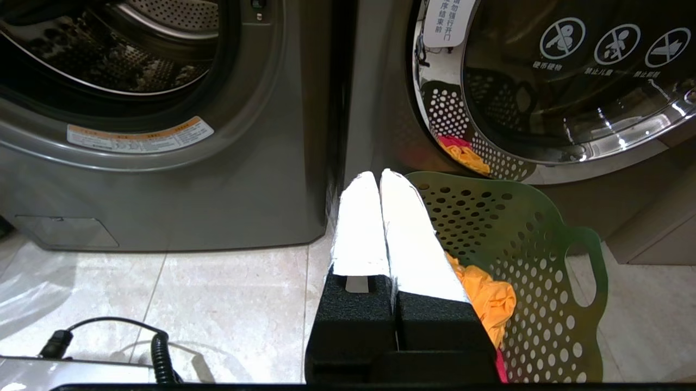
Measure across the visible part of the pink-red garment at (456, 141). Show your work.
True size ≈ 4.8 cm
Opposite edges: (439, 140), (469, 142)
Size in pixels = √((469 - 439)² + (142 - 140)²) = 30 px
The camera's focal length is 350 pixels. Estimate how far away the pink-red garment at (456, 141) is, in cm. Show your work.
Depth = focal length × true size / size in pixels = 350 × 4.8 / 30 = 56.0 cm
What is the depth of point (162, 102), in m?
0.614
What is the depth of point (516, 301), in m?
0.653
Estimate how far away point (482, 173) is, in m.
0.616
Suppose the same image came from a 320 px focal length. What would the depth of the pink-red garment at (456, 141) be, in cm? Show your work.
Depth = focal length × true size / size in pixels = 320 × 4.8 / 30 = 51.2 cm
